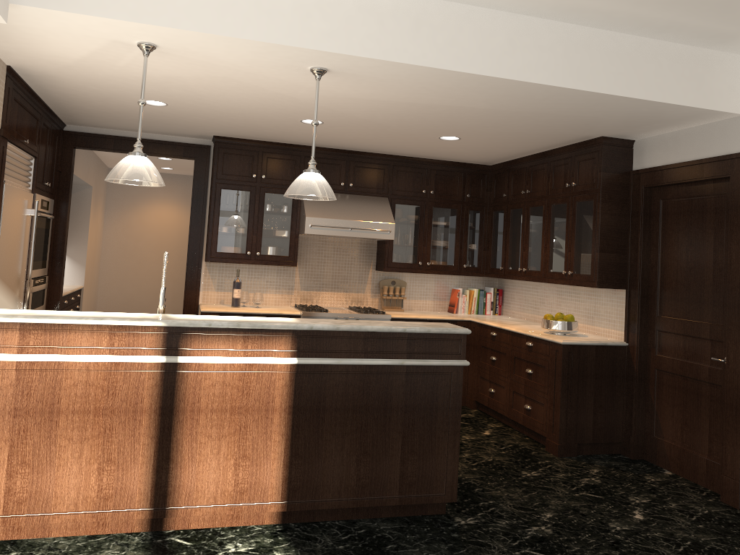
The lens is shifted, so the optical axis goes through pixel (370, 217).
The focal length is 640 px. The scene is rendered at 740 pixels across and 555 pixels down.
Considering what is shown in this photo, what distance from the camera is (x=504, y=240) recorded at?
22.3ft

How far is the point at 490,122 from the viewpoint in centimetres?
502

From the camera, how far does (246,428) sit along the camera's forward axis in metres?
3.38

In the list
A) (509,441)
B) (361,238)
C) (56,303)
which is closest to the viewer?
(509,441)

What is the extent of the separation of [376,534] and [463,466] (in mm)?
1399

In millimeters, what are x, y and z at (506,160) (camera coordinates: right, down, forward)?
(1459, -601, 6796)

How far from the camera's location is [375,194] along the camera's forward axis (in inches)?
267

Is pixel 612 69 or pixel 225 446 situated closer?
pixel 225 446

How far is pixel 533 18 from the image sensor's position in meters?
3.89

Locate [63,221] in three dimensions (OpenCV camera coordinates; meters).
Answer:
(-2.97, 0.04, 6.19)

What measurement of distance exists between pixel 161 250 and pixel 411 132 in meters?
5.64

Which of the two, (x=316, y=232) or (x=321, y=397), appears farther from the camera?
(x=316, y=232)

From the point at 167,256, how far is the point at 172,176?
646 cm

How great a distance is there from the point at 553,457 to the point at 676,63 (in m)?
3.06

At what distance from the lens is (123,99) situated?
4.97m

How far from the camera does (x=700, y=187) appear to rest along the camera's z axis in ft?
15.6

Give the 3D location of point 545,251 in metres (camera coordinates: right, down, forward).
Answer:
(1.65, 0.33, 5.99)

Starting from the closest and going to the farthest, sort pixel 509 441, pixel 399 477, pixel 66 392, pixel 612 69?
pixel 66 392, pixel 399 477, pixel 612 69, pixel 509 441

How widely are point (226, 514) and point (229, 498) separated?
129 millimetres

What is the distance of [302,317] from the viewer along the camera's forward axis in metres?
6.15

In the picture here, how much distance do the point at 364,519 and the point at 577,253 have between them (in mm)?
2991

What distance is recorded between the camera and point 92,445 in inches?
125

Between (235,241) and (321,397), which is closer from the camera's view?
(321,397)
